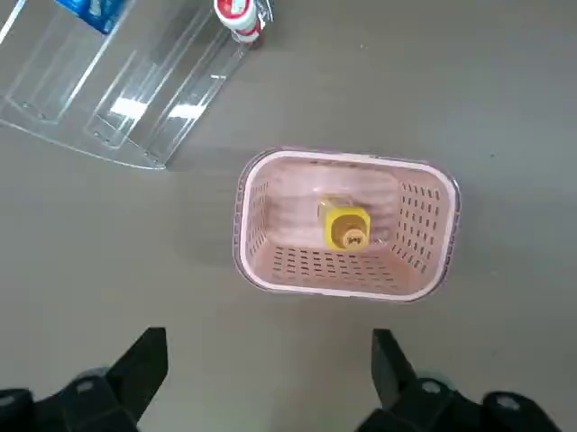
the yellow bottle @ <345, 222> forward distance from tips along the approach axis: 30.2 centimetres.
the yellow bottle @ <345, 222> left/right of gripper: Right.
